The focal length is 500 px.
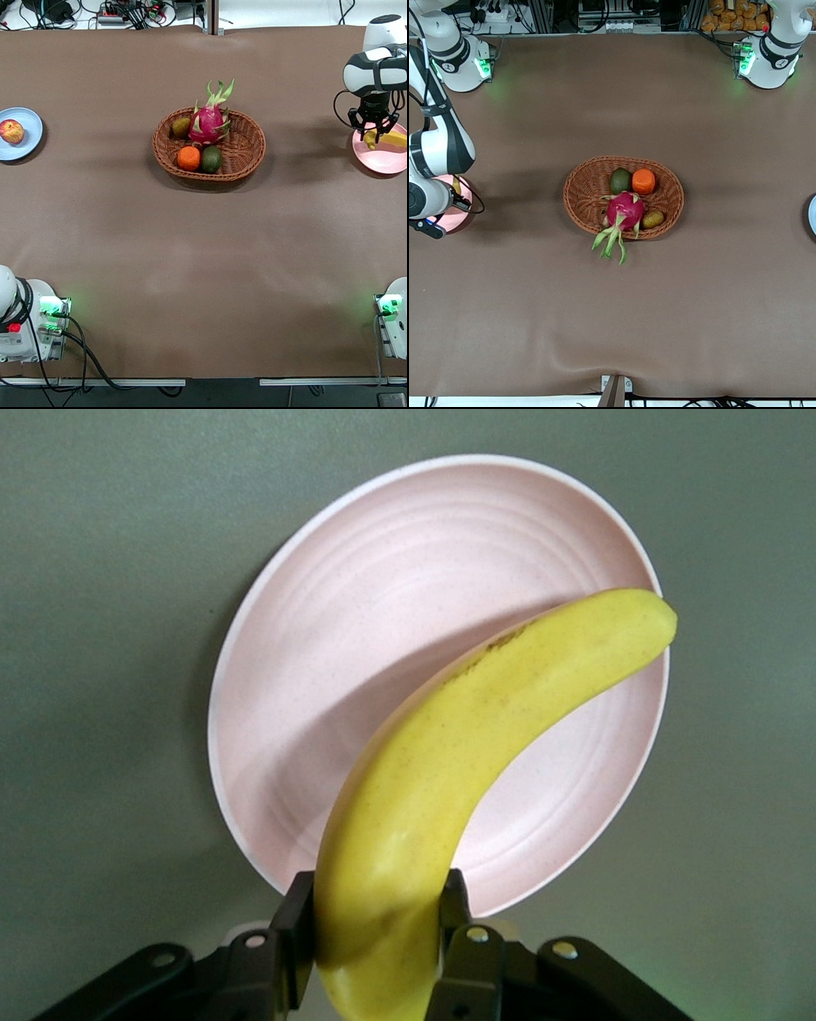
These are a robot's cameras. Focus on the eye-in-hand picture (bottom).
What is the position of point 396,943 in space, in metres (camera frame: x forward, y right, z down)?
(0.127, -0.004, 0.059)

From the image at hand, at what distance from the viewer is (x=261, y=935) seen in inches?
4.61

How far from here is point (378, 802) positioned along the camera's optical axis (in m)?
0.13

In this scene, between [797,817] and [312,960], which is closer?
[312,960]

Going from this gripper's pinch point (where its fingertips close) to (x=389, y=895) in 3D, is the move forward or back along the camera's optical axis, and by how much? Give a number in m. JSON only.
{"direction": "back", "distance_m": 0.037}

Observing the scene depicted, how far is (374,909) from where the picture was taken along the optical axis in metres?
0.13

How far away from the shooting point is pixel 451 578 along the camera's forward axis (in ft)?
0.61

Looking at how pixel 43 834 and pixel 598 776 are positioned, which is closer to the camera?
pixel 43 834

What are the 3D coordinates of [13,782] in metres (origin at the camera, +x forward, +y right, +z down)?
(0.164, -0.133, 0.022)

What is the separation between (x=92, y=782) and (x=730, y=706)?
12.37 inches

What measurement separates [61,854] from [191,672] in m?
0.08

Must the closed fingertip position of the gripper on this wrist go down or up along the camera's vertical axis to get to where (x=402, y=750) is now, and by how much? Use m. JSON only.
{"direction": "up", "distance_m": 0.051}

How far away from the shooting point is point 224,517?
15.9 centimetres

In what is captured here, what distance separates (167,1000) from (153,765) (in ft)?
0.32

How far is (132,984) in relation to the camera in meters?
0.10

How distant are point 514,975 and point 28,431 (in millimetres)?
189

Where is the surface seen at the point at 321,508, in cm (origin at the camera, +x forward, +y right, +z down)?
(16.8, -3.1, -7.1)

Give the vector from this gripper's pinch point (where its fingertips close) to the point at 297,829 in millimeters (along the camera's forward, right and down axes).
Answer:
(30, -34, -16)

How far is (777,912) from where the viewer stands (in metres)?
0.38

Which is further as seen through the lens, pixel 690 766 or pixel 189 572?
pixel 690 766

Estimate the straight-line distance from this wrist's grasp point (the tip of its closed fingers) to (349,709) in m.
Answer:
0.07

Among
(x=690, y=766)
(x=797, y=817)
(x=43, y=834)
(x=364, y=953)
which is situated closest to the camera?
(x=364, y=953)

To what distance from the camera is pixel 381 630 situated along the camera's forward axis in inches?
7.23

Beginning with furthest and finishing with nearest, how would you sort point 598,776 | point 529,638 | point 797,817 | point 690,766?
point 797,817
point 690,766
point 598,776
point 529,638

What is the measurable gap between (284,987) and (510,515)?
6.42 inches

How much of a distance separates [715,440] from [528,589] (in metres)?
0.11

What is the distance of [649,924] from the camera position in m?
0.33
